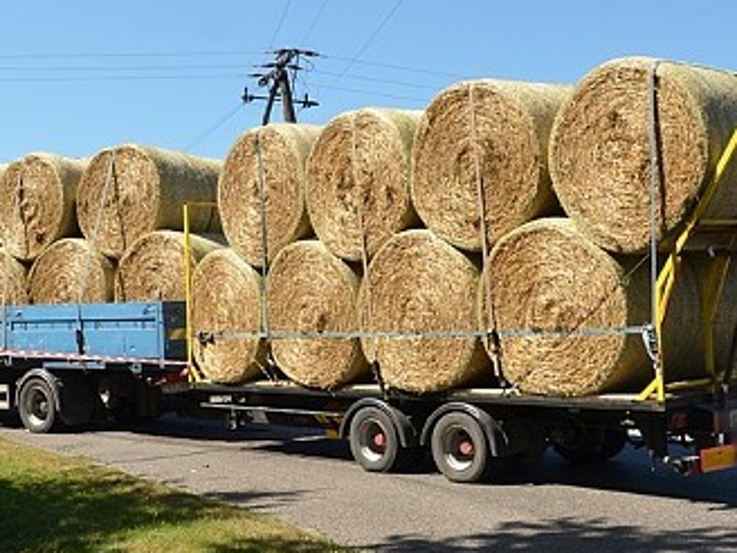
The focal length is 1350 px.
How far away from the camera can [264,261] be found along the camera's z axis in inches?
576

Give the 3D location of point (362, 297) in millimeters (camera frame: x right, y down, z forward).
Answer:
(-58, 207, 13141)

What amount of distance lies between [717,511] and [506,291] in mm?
2475

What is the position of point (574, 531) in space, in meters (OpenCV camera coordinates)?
(1.46, 1.82, 9.77)

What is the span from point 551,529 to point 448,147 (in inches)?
153

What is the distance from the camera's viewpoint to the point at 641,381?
11.3 m

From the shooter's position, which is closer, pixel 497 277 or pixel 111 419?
pixel 497 277

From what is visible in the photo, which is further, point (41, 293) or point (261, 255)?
point (41, 293)

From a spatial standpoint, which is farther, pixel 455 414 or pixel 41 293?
pixel 41 293

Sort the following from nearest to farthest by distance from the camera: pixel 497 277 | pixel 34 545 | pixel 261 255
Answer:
pixel 34 545 < pixel 497 277 < pixel 261 255

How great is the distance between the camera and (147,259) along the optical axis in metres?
16.9

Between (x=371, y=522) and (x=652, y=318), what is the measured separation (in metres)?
2.76

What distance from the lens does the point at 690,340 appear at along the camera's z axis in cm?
1133

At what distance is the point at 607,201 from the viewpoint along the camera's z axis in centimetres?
1097

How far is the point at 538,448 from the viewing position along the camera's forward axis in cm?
1236

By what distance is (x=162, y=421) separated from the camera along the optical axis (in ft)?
65.0

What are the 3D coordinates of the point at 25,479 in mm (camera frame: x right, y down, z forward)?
(-3207, 1905, 12496)

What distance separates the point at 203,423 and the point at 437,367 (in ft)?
25.9

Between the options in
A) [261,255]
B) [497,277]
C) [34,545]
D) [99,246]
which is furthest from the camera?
[99,246]

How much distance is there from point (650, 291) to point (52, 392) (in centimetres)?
966

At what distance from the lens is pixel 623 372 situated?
36.3 feet

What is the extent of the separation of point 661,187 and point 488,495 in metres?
2.97

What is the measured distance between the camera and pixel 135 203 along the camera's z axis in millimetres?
17108
